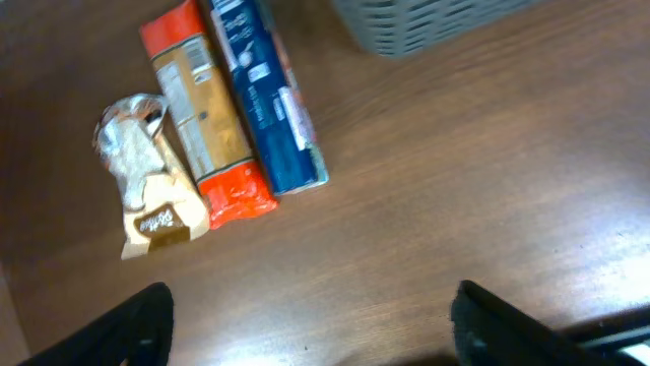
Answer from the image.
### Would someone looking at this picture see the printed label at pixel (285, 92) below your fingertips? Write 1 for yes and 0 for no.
0

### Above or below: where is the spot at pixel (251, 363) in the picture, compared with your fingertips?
below

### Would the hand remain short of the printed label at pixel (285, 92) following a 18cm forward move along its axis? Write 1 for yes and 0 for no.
1

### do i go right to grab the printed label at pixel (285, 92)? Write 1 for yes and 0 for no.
0

